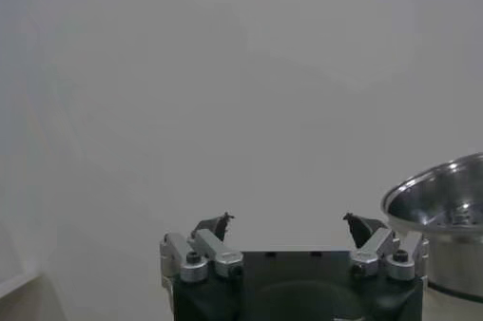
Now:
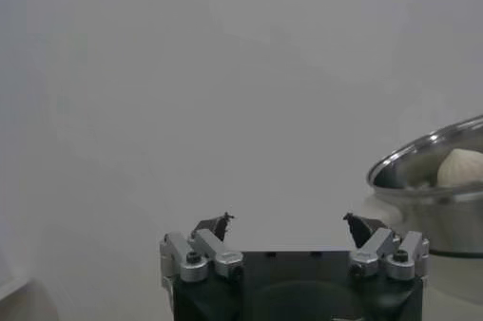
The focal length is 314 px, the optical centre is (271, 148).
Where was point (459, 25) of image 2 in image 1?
out of view
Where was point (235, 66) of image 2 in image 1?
[255, 79]
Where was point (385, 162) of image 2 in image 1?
[401, 188]
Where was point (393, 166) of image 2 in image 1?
[408, 193]
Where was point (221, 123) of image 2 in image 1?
[237, 135]
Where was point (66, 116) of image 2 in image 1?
[87, 117]
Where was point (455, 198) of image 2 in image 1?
[474, 238]
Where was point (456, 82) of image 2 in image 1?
[480, 108]
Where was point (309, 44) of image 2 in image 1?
[331, 61]
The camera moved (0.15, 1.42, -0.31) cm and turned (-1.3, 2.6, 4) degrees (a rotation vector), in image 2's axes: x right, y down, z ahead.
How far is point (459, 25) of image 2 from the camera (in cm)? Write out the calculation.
Match in image 1: out of view, so can't triangulate
Depth ~ 64.1 cm
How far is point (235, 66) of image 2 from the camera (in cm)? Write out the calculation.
Match in image 1: (255, 79)
Lens distortion: small
With the camera's turn undone = (255, 79) rotated by (1.3, -2.6, -4) degrees = (235, 73)
Parallax in y = 73 - 66 = 7 px, too small to triangulate
Depth ~ 63.4 cm
